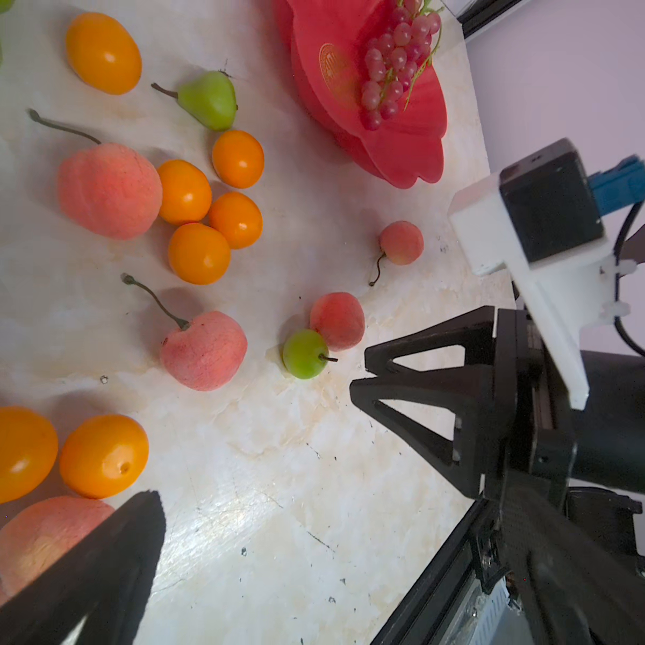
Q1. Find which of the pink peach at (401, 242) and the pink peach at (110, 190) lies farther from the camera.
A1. The pink peach at (401, 242).

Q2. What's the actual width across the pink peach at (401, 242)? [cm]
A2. 4.0cm.

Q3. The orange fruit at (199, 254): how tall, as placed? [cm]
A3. 3.0cm.

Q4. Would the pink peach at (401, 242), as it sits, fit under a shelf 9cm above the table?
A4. Yep.

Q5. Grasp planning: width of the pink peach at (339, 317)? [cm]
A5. 4.0cm.

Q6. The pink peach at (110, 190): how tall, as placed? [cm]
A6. 4.0cm.

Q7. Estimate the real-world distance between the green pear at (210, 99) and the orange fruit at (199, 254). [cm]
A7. 9.4cm.

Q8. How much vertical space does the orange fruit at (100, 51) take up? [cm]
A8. 2.8cm.

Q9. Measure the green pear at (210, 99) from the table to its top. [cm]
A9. 2.7cm.

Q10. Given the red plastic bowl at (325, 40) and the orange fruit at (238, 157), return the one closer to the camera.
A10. The orange fruit.

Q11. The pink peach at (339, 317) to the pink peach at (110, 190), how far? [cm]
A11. 15.5cm.

